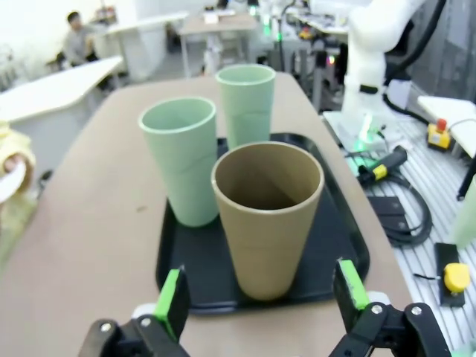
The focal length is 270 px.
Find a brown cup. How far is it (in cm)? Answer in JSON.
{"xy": [268, 184], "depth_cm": 26.1}
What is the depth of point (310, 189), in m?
0.23
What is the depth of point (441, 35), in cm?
232.4
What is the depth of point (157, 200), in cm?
42.2
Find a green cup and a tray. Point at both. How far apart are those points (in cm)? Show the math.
Green cup: pixel (181, 150), depth ~ 27.9 cm
Tray: pixel (198, 248), depth ~ 34.8 cm
Gap in the image plane ~ 12.1 cm
Depth gap = 34.8 - 27.9 = 6.9 cm
Total distance = sqrt(gap in the image plane**2 + depth gap**2) = sqrt(12.1**2 + 6.9**2) = 13.9 cm
